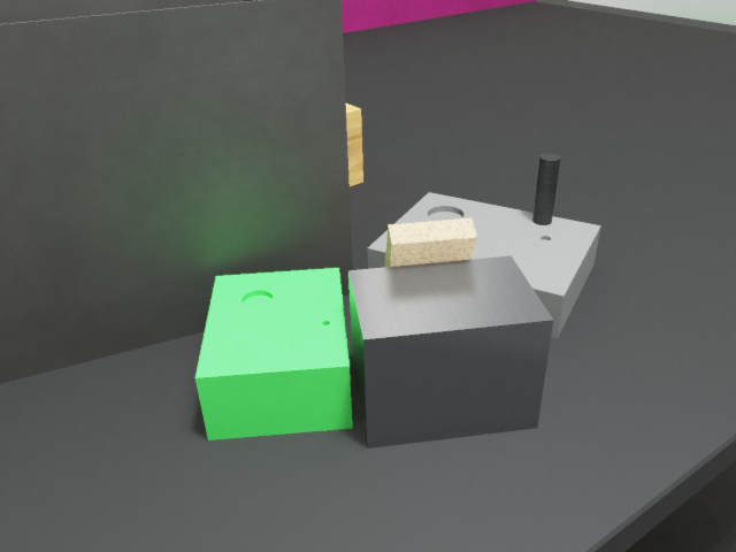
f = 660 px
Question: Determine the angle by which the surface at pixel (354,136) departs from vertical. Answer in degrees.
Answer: 0

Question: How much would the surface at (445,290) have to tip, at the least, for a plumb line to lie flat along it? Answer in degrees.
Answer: 90

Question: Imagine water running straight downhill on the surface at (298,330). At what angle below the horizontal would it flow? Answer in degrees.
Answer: 0

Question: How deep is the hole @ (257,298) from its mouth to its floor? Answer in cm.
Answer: 0.4

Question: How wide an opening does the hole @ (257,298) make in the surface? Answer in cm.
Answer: 2.1

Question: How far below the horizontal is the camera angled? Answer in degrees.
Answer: 31

